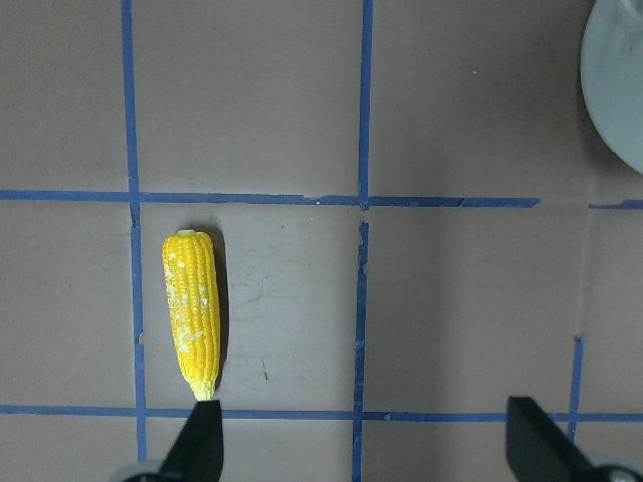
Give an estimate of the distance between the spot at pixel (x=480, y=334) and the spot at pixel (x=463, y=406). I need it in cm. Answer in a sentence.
The spot at pixel (x=480, y=334) and the spot at pixel (x=463, y=406) are 8.4 cm apart.
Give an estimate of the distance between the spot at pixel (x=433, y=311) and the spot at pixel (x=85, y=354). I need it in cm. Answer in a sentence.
The spot at pixel (x=433, y=311) and the spot at pixel (x=85, y=354) are 38.1 cm apart.
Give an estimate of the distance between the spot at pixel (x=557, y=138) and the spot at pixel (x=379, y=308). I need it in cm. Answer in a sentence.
The spot at pixel (x=557, y=138) and the spot at pixel (x=379, y=308) are 25.4 cm apart.
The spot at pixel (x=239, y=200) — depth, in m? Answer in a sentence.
In this image, the depth of the spot at pixel (x=239, y=200) is roughly 0.485 m.
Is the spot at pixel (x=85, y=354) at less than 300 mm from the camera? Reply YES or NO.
NO
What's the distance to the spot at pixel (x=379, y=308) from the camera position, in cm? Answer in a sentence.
In this image, the depth of the spot at pixel (x=379, y=308) is roughly 50.2 cm.
